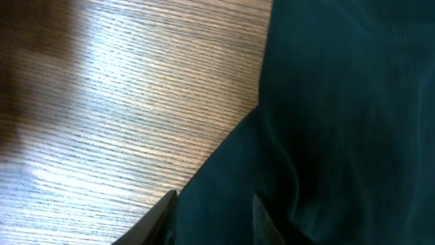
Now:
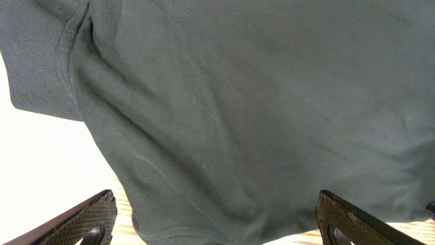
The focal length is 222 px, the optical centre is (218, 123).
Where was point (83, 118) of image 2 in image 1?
out of view
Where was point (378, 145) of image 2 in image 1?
out of view
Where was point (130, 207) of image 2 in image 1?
out of view
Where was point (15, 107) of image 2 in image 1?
out of view
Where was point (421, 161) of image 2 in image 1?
out of view
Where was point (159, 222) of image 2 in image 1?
out of view
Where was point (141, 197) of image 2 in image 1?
out of view
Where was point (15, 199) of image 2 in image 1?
out of view
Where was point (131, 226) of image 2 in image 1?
out of view
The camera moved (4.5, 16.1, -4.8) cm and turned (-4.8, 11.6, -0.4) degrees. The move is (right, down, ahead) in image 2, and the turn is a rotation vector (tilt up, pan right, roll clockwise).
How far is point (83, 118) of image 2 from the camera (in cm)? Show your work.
In image 1: out of view, so can't triangulate
Estimated depth ≈ 19.1 cm
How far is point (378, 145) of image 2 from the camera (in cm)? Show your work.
In image 1: out of view, so can't triangulate
Estimated depth ≈ 30.8 cm
